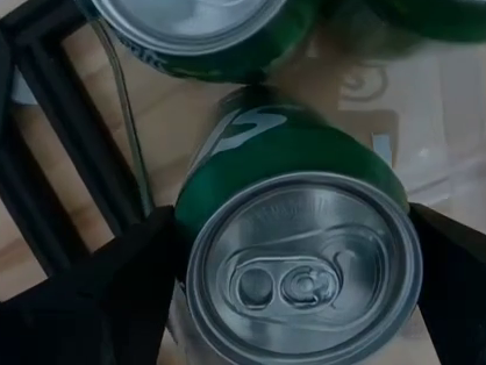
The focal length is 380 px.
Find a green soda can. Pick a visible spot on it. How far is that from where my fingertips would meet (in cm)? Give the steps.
Where the fingertips would meet: pixel (280, 225), depth: about 11.0 cm
Green soda can: pixel (304, 266), depth: about 8.5 cm
Forward = object depth - fingertip depth = 8.5 - 11.0 = -2.5 cm
Right of the fingertips: about 0.3 cm
Down from the fingertips: about 0.5 cm
Distance = sqrt(forward^2 + right^2 + down^2) = sqrt((-2.5)^2 + 0.3^2 + 0.5^2) = 2.6 cm
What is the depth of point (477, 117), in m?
0.198
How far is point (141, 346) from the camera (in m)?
0.075
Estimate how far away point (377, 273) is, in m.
0.086
